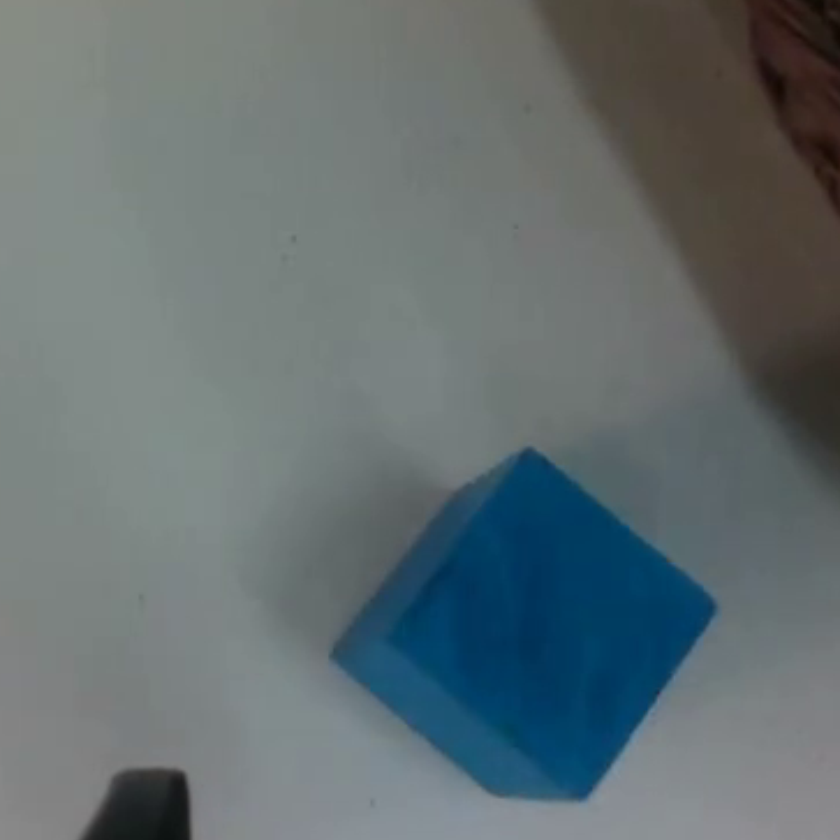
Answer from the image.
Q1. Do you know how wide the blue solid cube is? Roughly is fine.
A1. ~62 mm

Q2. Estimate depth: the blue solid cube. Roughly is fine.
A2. ~277 mm

